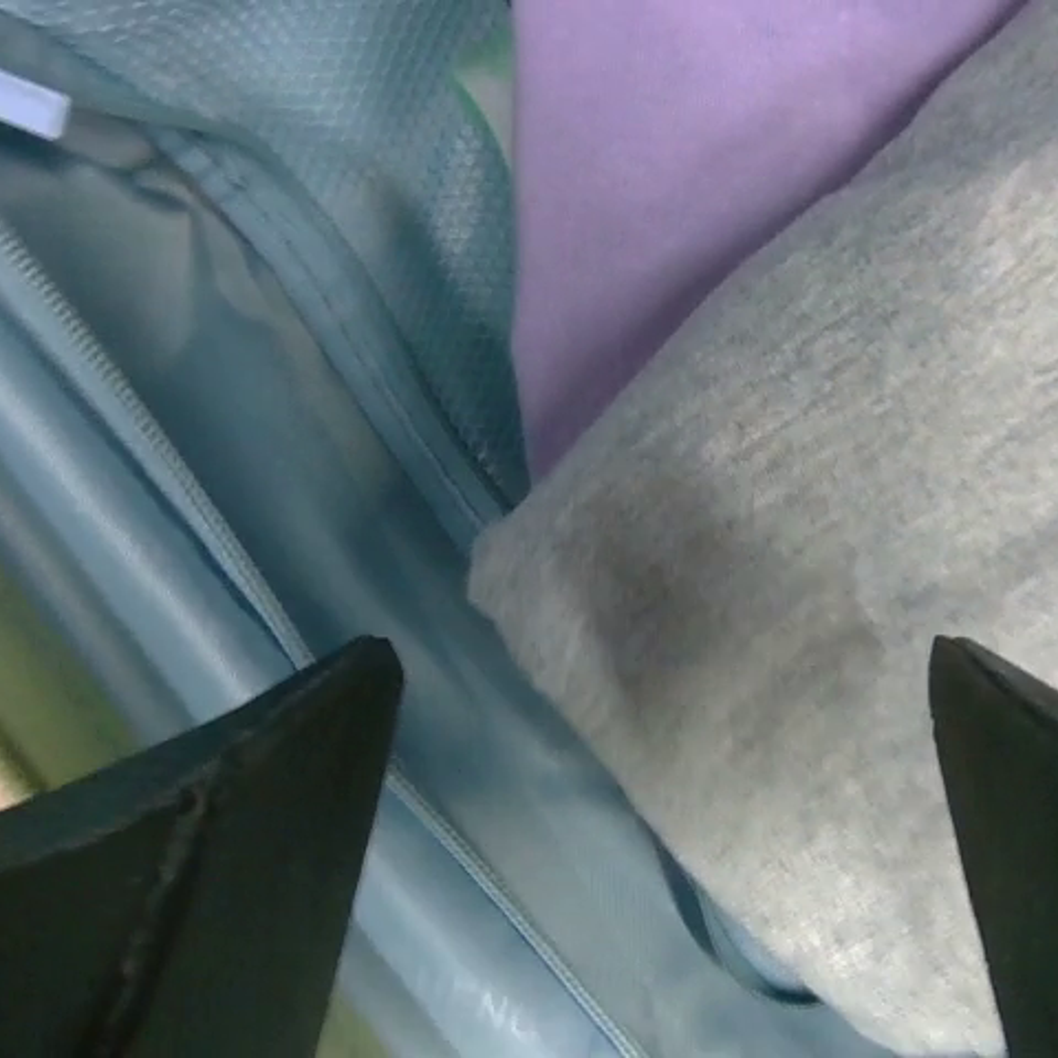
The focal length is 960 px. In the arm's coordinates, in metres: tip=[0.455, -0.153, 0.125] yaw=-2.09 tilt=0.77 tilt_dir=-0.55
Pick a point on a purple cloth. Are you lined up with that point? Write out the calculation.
Purple cloth: pixel (704, 109)
Where the gripper would land if it went straight down: (656, 626)
Gap right in the picture ≈ 0.008 m
Gap up in the picture ≈ 0.087 m
Picture right, in the arm's axes = (cos(yaw), sin(yaw)) = (cos(-2.09), sin(-2.09)) = (-0.496, -0.868)
Picture up, in the arm's axes = (-sin(yaw), cos(yaw)) = (0.868, -0.496)
Move = gap right · picture right + gap up · picture up = 0.008 · (-0.496, -0.868) + 0.087 · (0.868, -0.496) = (0.072, -0.050) m
Goal = tip + move = (0.455, -0.153) + (0.072, -0.050) = (0.527, -0.203) m
Length of the move = √(0.072² + (-0.050)²) = 0.088 m
Lined up (within 0.02 m)? 0.088 ≥ 0.02, so no
